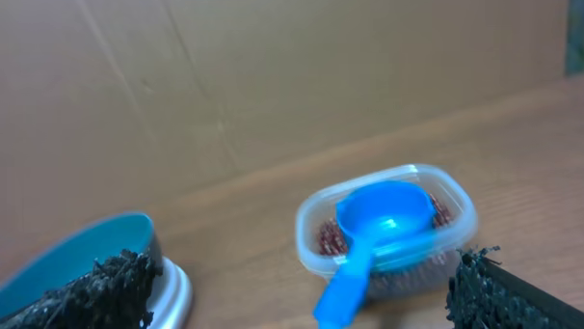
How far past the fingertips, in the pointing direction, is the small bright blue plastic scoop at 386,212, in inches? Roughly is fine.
8 inches.
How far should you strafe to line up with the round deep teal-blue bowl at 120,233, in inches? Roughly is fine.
Left 9 inches.
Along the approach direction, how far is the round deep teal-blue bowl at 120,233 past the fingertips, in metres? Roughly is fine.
0.24 metres.
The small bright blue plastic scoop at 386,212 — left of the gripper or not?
No.
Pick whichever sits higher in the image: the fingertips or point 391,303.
The fingertips.
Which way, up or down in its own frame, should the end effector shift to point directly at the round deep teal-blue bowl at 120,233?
Down.
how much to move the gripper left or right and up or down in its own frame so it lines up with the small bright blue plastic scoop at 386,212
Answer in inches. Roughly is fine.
Right 3 inches, down 5 inches.
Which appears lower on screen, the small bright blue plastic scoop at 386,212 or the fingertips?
The fingertips.
